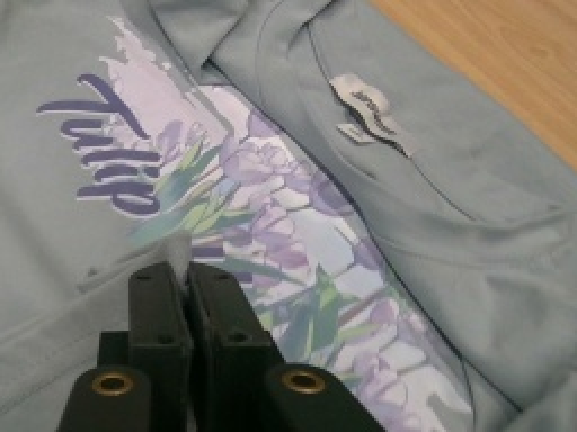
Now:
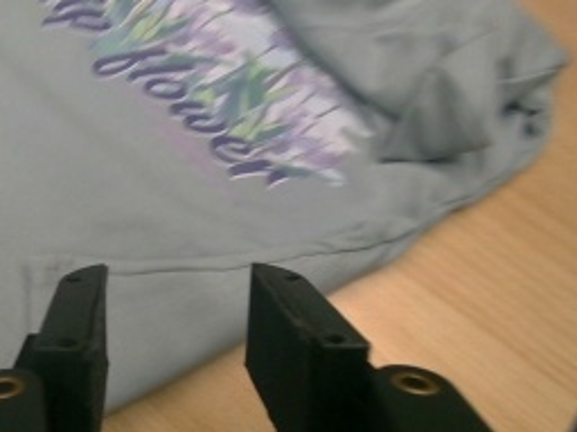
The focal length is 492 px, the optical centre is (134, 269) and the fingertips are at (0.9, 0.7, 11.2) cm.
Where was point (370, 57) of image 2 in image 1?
[481, 304]
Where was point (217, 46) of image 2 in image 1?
[285, 254]
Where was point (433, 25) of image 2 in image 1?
[574, 287]
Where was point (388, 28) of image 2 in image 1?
[506, 267]
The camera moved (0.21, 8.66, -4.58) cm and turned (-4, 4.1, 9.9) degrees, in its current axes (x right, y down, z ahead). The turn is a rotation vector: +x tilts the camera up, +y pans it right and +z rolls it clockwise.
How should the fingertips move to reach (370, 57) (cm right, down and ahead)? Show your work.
Match in image 1: (481, 304)
Lens distortion: small
With the camera's turn undone = (481, 304) rotated by (4, -4.1, -9.9) degrees = (429, 214)
Shift in y = 214 - 57 = 157 px
Pixels from centre = 214 - 269 = -55 px
Depth = (focal length · move down - pixels from centre · move ahead) / shift = (492 · 8.66 - (-55) · (-4.58)) / 157 = (4260.72 - 251.9) / 157 = 4008.82 / 157 = 25.5 cm
Right of the camera ≈ 12.4 cm
Down from the camera ≈ -11.1 cm
Offset = (right, down, depth) - fingertips = (12.4, -11.1, 25.5) - (0.9, 0.7, 11.2) = (11.5, -11.8, 14.3) cm
Between the fingers? no
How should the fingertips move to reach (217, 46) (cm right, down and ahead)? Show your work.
Match in image 1: (285, 254)
Lens distortion: small
With the camera's turn undone = (285, 254) rotated by (4, -4.1, -9.9) degrees = (241, 198)
Shift in y = 198 - 46 = 152 px
Pixels from centre = 198 - 269 = -71 px
Depth = (focal length · move down - pixels from centre · move ahead) / shift = (492 · 8.66 - (-71) · (-4.58)) / 152 = (4260.72 - 325.18) / 152 = 3935.54 / 152 = 25.9 cm
Right of the camera ≈ 4.4 cm
Down from the camera ≈ -11.9 cm
Offset = (right, down, depth) - fingertips = (4.4, -11.9, 25.9) - (0.9, 0.7, 11.2) = (3.5, -12.6, 14.7) cm
Between the fingers? no
